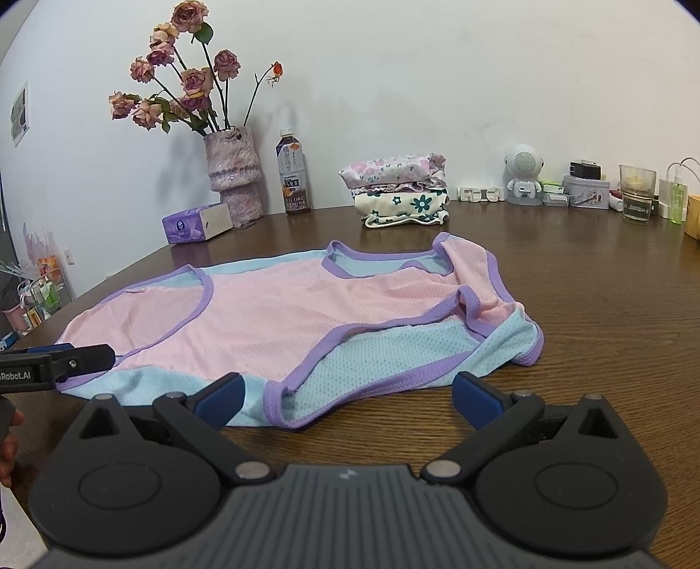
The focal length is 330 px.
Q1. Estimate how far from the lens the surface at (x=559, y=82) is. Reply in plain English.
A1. The surface at (x=559, y=82) lies at roughly 511 millimeters from the camera.

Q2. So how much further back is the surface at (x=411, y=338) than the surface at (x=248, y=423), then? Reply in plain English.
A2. Measured from the camera, the surface at (x=411, y=338) sits behind the surface at (x=248, y=423) by 55 millimeters.

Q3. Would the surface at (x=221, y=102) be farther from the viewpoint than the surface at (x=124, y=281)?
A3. yes

